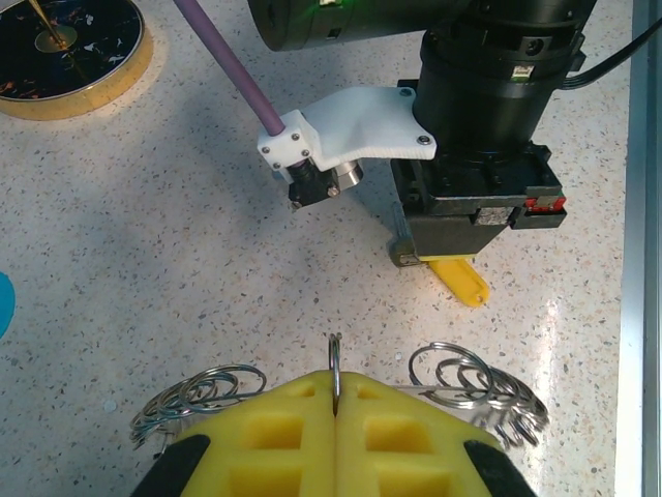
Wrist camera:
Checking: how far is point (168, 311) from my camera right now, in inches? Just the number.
10.3
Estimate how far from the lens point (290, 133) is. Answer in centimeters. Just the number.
16.1
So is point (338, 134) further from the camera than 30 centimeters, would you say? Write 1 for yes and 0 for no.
0
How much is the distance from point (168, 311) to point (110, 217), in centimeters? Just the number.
9.1
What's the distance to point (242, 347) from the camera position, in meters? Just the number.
0.251
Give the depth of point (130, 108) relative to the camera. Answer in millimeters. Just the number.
344
